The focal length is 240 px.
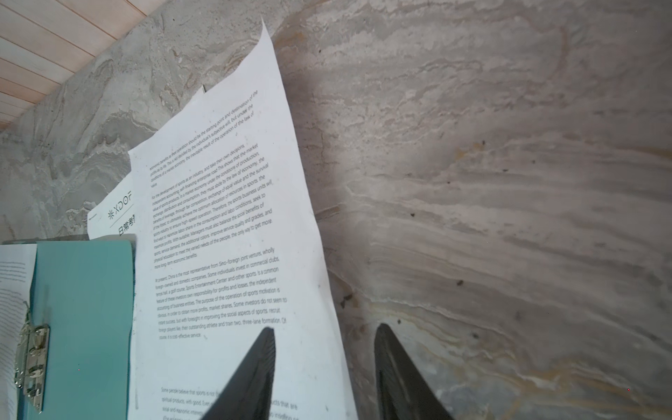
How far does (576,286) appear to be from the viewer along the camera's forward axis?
88 millimetres

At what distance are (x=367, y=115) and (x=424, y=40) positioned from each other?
0.043 m

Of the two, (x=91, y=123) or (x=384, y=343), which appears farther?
(x=91, y=123)

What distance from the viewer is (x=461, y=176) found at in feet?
0.353

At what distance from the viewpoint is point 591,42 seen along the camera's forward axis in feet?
0.301

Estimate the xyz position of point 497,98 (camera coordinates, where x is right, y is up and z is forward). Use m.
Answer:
(0.079, 0.045, 0.104)

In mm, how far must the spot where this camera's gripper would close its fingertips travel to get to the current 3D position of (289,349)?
54

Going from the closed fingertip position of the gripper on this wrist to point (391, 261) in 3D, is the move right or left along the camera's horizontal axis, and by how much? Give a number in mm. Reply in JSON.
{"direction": "right", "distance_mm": 37}

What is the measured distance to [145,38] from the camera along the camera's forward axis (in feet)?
0.839

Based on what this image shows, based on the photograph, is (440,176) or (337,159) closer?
(440,176)

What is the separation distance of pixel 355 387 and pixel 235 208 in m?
0.126

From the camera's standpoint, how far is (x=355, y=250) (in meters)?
0.128

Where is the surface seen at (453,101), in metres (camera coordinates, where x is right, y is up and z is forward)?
(0.064, 0.047, 0.112)

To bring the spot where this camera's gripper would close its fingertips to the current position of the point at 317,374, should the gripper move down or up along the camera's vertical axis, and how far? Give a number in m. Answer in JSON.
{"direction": "down", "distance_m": 0.036}

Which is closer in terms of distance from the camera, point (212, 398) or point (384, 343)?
point (384, 343)

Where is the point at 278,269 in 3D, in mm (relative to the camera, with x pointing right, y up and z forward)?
(-26, -37, 145)

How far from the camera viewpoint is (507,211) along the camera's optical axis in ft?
0.325

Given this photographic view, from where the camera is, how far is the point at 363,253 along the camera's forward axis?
0.412 feet

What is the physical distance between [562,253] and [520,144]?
0.142ft

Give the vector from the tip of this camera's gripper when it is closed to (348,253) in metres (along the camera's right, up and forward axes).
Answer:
(0.017, 0.026, 0.035)

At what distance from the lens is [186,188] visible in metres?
0.198

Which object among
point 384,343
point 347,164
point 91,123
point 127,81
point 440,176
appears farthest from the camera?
point 91,123

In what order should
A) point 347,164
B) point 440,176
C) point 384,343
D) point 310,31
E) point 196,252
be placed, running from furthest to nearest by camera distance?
point 196,252
point 310,31
point 347,164
point 440,176
point 384,343

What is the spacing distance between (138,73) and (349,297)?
0.311m

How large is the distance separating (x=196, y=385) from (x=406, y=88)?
0.234 metres

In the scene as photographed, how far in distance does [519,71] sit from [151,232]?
278 millimetres

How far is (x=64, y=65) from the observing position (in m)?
0.386
